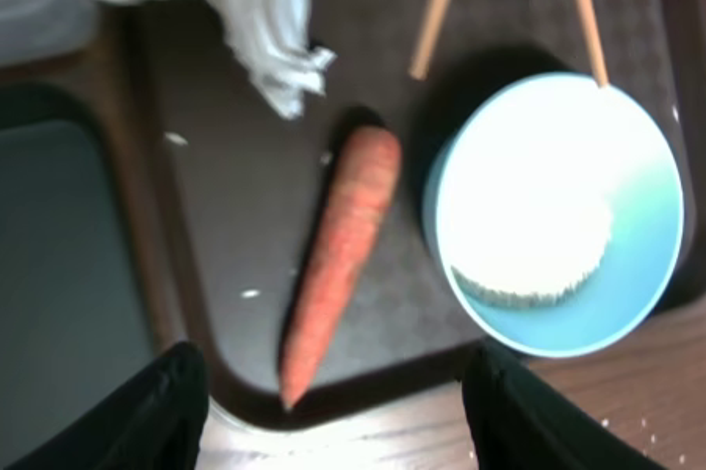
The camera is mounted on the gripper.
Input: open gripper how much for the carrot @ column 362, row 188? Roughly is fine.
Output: 2 cm, roughly.
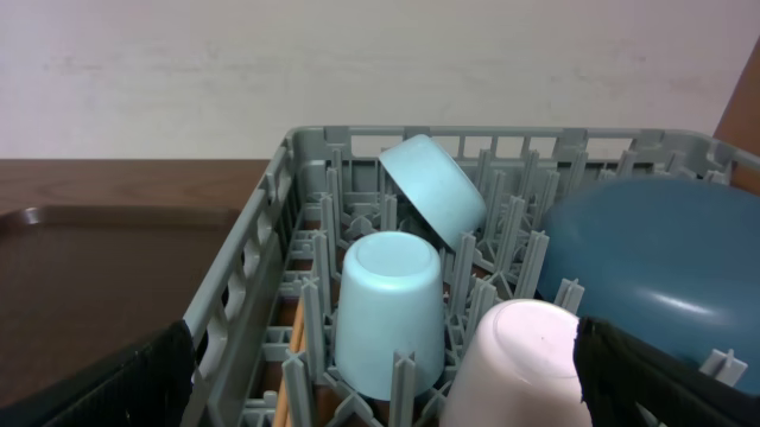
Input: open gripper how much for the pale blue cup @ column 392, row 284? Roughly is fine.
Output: 6 cm, roughly.
